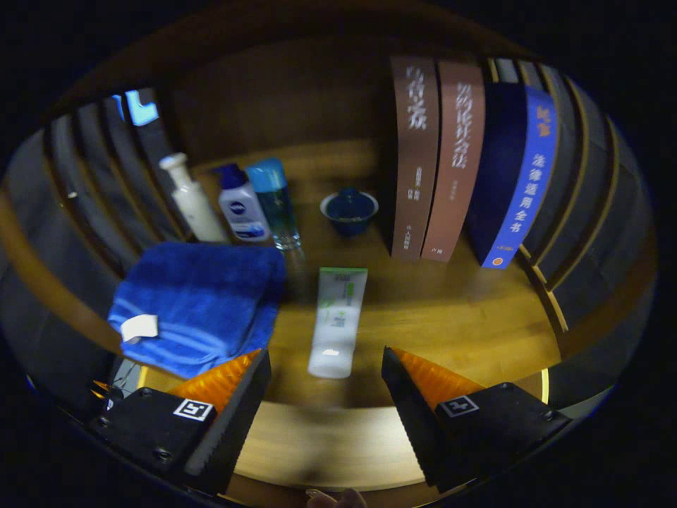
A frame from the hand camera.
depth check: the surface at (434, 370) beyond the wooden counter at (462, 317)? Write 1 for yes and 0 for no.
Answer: 0
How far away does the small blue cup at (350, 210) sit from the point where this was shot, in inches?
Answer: Approx. 11.6 in
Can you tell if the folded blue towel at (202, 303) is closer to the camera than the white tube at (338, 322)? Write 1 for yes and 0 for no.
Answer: 1
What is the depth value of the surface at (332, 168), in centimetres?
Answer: Approx. 35.0 cm
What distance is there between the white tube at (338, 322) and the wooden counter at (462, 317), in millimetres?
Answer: Approx. 131 mm
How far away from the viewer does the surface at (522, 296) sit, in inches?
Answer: Approx. 8.3 in
